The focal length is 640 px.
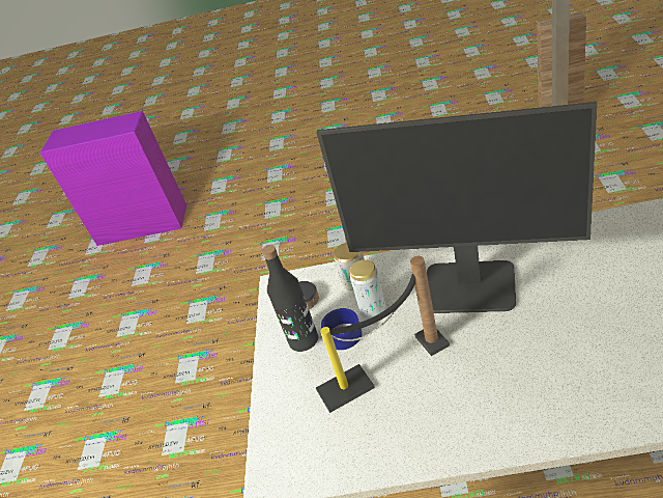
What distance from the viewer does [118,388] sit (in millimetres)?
2530

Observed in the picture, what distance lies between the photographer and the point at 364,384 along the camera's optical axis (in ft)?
4.68

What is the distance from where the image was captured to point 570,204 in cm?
136.6

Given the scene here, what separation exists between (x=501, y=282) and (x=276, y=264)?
0.56m

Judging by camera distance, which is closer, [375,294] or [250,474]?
[250,474]

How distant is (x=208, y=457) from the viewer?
7.210ft

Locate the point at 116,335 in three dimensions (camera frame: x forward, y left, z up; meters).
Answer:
(2.761, 0.910, -0.367)

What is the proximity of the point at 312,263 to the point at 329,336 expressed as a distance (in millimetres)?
1514

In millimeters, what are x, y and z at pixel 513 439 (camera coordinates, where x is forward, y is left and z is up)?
(1261, -360, -376)

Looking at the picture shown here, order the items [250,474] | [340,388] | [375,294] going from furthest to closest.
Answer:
[375,294] → [340,388] → [250,474]

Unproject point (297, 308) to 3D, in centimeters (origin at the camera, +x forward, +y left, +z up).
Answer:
(147.4, 7.6, -13.6)

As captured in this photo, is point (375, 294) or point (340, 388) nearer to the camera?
point (340, 388)

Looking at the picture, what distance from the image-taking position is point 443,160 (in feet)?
4.42

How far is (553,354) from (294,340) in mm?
591

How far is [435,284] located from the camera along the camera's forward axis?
5.284 ft

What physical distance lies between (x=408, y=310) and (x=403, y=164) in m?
0.39

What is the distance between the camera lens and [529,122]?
4.109 feet

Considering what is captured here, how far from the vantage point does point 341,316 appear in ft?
5.18

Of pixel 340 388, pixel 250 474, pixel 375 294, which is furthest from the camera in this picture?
pixel 375 294

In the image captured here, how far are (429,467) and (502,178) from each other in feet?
2.00

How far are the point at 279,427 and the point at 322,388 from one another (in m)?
0.13

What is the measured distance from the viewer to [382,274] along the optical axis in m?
1.70
